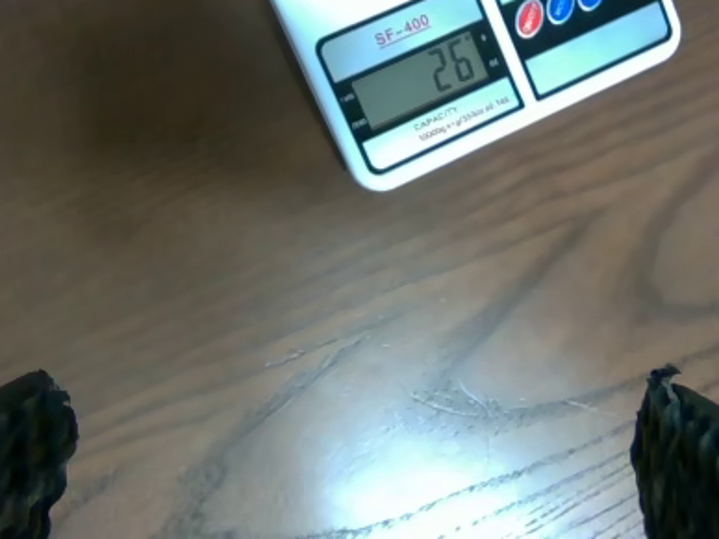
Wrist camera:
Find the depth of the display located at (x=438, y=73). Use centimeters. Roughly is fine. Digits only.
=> 23
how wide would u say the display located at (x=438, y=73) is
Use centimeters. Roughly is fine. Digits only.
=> 2
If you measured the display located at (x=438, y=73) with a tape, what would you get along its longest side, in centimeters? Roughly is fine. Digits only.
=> 5
